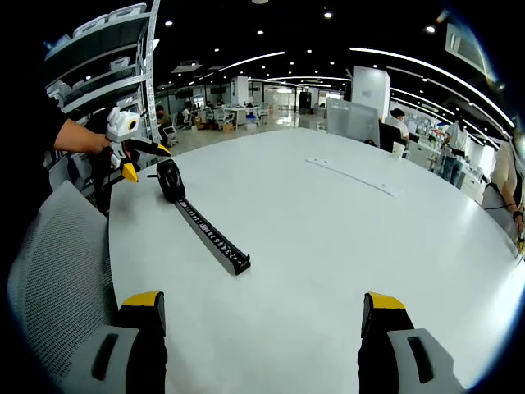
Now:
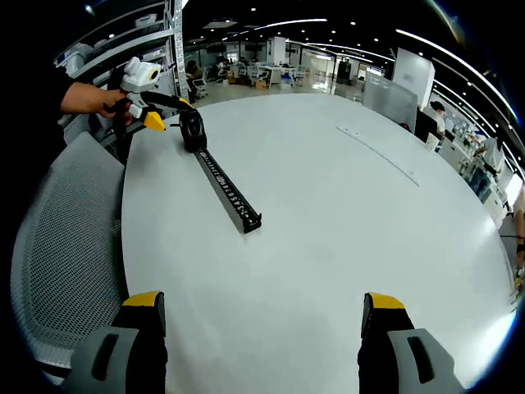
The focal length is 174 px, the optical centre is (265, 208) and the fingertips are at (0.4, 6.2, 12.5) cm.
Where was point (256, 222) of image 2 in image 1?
[245, 262]
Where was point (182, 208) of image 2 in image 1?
[170, 257]
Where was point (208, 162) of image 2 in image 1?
[189, 211]
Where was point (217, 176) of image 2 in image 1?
[200, 225]
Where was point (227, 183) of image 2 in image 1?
[211, 230]
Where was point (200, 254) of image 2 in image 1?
[195, 299]
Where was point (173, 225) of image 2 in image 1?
[164, 273]
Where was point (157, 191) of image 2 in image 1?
[143, 242]
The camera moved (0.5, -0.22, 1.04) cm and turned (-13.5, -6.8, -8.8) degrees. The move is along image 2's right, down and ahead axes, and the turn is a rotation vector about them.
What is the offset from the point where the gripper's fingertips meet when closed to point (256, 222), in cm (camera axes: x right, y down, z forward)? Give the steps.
In image 1: (245, 262)
Lens distortion: small
Without the rotation = (245, 262) rotated by (13.5, 6.8, 8.8) degrees = (262, 217)
Disparity in x = 262 - 256 = 6 px, too small to triangulate
Depth ≈ 20.9 cm
Right of the camera = (x - centre x) × depth / focal length = (256 - 265) × 20.9 / 174 = -1.1 cm
Down from the camera = (y - centre y) × depth / focal length = (222 - 208) × 20.9 / 174 = 1.7 cm
Offset = (right, down, depth) - fingertips = (-1.1, 1.7, 20.9) - (0.4, 6.2, 12.5) = (-1.5, -4.5, 8.4) cm
Between the fingers? no
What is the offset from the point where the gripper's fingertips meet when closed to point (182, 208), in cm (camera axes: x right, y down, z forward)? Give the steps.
In image 1: (170, 257)
Lens distortion: too large to triangulate
Depth ≈ 23.3 cm
Right of the camera ≈ -12.0 cm
Down from the camera ≈ -0.1 cm
Offset = (right, down, depth) - fingertips = (-12.0, -0.1, 23.3) - (0.4, 6.2, 12.5) = (-12.4, -6.3, 10.8) cm
Between the fingers? no
